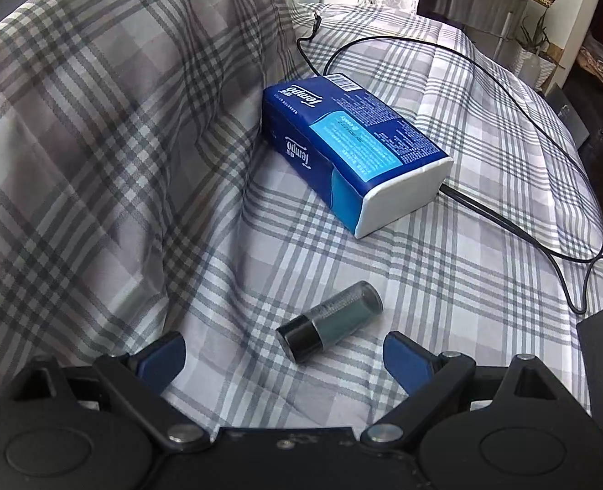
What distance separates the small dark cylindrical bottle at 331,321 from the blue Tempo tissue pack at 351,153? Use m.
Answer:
0.122
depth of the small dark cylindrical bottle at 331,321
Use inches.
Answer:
8.2
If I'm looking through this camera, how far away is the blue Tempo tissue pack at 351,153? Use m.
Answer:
0.244
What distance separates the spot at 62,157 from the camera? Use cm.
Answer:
14.0
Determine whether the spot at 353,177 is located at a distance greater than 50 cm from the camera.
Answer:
No
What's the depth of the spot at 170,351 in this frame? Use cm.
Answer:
12.0
